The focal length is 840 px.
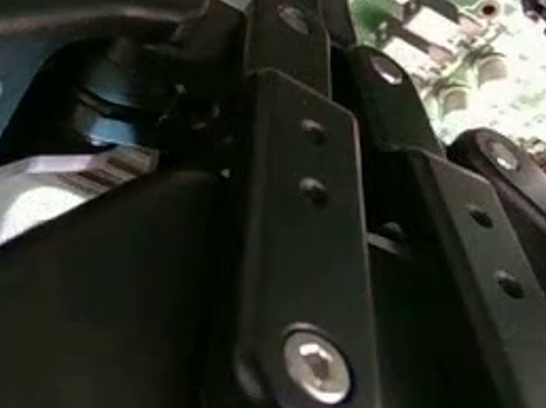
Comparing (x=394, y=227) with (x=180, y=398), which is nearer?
(x=180, y=398)

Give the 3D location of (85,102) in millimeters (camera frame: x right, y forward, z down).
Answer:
(-26, 113, -14)

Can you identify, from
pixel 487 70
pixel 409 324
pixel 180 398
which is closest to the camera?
pixel 180 398

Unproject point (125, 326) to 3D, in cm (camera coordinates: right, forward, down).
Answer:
(-1.3, 7.4, 1.1)

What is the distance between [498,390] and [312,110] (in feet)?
0.130

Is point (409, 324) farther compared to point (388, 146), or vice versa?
point (388, 146)

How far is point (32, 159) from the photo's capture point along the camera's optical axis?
109 millimetres

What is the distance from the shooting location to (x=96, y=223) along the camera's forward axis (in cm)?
8.2

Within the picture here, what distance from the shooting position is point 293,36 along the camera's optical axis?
0.125 metres

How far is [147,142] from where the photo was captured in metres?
0.116

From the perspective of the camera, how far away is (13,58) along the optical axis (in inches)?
3.76

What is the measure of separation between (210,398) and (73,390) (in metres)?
0.011

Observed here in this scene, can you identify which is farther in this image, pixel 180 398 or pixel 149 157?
pixel 149 157

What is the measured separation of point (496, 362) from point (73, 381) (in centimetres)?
4.1

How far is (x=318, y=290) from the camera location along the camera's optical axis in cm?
7.9

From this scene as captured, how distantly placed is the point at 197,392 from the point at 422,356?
0.093 ft

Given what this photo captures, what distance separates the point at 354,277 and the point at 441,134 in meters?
0.142

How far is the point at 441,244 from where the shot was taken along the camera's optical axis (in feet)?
0.321

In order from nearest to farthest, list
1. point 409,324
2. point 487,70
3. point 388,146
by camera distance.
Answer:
point 409,324 < point 388,146 < point 487,70

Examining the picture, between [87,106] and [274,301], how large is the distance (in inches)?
2.02

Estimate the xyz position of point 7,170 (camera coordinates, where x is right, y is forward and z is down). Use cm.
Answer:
(-3.4, 10.7, -0.4)

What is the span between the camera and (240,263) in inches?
3.06

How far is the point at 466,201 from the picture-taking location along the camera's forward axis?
105 millimetres
